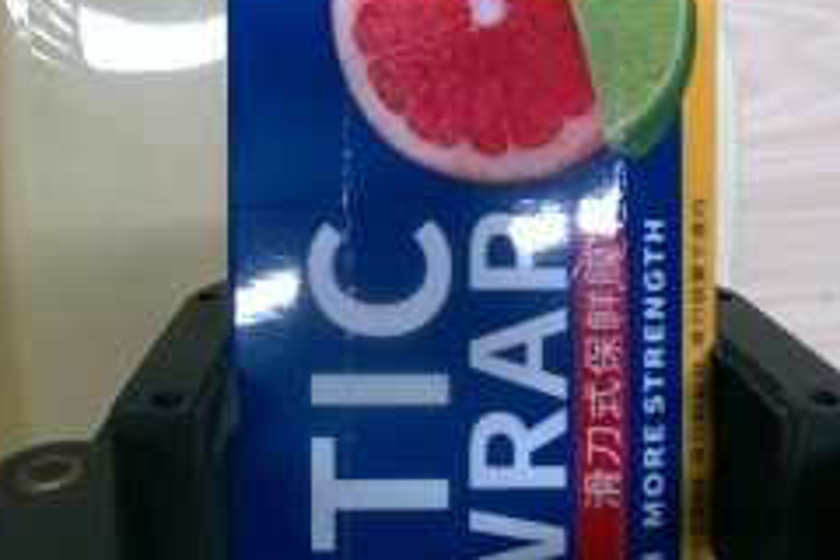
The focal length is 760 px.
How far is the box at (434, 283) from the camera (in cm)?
8.6
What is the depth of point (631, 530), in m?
0.085
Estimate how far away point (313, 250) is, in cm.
8.4
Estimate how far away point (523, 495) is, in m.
0.084
